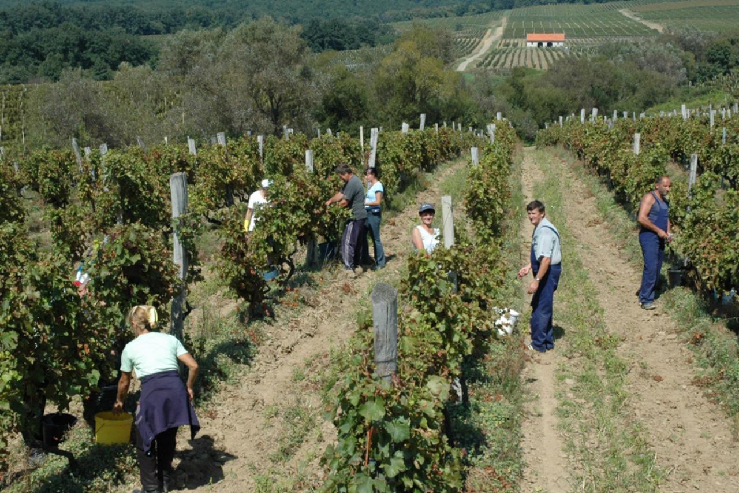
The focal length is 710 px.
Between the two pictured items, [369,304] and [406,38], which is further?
[406,38]

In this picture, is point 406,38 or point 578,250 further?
point 406,38

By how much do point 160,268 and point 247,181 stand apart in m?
9.22

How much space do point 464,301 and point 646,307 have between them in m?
3.43

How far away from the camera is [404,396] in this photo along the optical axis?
4.26m

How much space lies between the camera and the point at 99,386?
20.2 ft

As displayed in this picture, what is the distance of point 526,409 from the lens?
21.2 feet

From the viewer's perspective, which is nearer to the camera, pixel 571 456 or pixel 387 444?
pixel 387 444

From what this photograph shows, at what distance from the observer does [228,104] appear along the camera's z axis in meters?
35.7

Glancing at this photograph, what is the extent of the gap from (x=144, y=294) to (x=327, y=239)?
4540 millimetres

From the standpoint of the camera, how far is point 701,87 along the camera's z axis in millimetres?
66500

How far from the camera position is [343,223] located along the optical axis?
10594 millimetres

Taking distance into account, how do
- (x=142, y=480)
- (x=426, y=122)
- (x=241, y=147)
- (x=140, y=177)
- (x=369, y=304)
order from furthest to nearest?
(x=426, y=122) > (x=241, y=147) > (x=140, y=177) > (x=369, y=304) > (x=142, y=480)

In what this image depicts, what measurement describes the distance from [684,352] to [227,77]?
104 feet

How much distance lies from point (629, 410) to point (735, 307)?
8.79 feet

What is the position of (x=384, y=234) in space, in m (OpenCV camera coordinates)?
(0.28, -0.22, 13.03)

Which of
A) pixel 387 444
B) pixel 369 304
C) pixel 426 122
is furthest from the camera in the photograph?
pixel 426 122

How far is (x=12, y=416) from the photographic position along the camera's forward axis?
16.6ft

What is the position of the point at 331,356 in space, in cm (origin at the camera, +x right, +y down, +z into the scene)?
(-40, 115, 741)

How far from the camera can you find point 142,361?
497cm

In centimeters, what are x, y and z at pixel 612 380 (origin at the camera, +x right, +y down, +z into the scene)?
(237, 130, 693)

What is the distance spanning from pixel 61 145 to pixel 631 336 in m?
37.1

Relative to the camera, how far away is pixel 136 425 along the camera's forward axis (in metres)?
4.99
